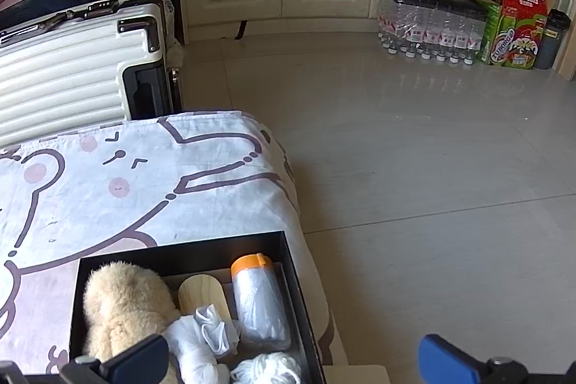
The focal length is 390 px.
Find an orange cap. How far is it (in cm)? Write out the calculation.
Pixel: (252, 262)
Endpoints: (230, 268), (269, 258)
Size in pixels = sqrt((269 - 230)^2 + (268 - 258)^2) = 40 px
Real size ≈ 3.9 cm
Depth = focal length * real size / size in pixels = 390 * 3.9 / 40 = 38.0 cm
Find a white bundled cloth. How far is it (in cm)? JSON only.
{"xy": [201, 345], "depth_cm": 28.7}
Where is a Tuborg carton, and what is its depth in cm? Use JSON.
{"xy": [518, 33], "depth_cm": 120.1}
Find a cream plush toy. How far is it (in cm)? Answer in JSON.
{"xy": [123, 303], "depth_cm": 29.2}
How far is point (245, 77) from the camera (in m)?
1.084
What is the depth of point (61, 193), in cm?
48.0
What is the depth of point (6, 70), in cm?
44.4
